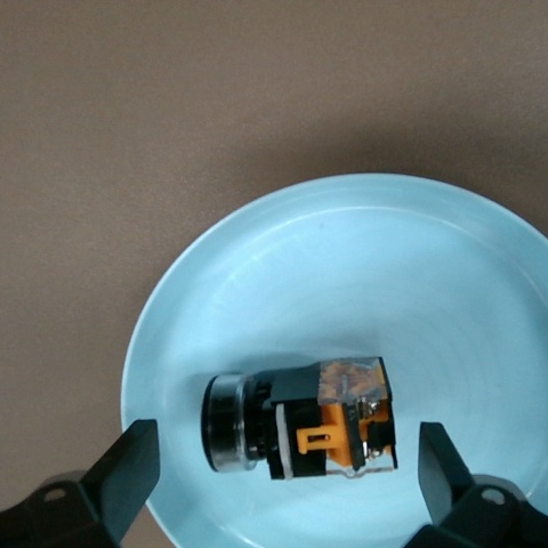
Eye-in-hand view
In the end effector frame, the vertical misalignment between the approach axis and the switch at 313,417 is 17 mm up.
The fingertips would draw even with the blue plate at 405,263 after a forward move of 7 mm.
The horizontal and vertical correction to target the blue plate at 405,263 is 44 mm to the right and 68 mm up.
